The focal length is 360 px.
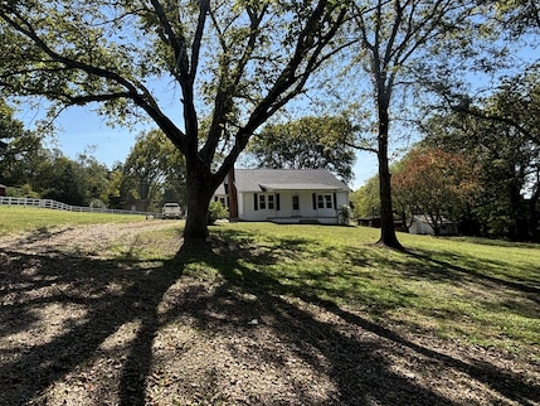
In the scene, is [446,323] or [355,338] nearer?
[355,338]

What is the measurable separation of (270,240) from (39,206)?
84.0ft

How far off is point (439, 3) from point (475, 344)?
1201 cm

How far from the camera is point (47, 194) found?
4231 centimetres

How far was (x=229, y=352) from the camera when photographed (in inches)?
152

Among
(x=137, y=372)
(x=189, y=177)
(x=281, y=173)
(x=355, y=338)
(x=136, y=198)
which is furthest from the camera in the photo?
(x=136, y=198)

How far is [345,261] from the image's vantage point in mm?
10666

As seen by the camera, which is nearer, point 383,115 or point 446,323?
point 446,323

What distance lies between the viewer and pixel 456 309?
22.7 feet

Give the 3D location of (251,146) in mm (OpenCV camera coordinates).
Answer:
(-782, -2122, 13307)

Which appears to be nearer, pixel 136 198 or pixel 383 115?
pixel 383 115

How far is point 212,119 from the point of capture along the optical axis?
11.6m

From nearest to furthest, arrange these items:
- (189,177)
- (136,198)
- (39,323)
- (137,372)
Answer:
(137,372) → (39,323) → (189,177) → (136,198)

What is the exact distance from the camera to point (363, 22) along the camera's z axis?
1430cm

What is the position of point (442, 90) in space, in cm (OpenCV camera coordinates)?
(465, -315, 1050)

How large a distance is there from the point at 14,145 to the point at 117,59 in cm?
454

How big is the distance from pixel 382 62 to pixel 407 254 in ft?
24.3

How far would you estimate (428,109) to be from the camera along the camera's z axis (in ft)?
36.7

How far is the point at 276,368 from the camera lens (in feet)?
12.0

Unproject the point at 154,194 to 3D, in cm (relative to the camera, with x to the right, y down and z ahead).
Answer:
(-2052, -149, 6043)

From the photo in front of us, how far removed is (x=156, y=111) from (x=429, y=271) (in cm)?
861

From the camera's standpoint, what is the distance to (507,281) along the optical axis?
10.4 meters

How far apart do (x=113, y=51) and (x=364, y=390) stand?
1077 cm
